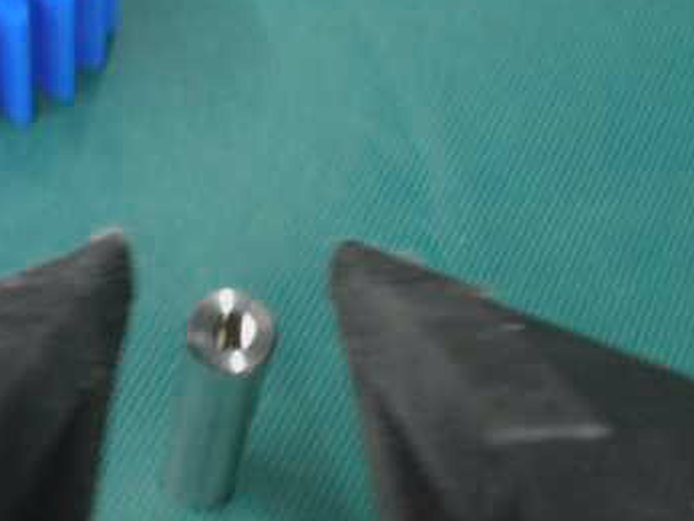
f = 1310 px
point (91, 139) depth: 23.6 cm.
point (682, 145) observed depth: 26.0 cm.
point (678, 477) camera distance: 8.1 cm.
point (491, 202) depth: 24.5 cm.
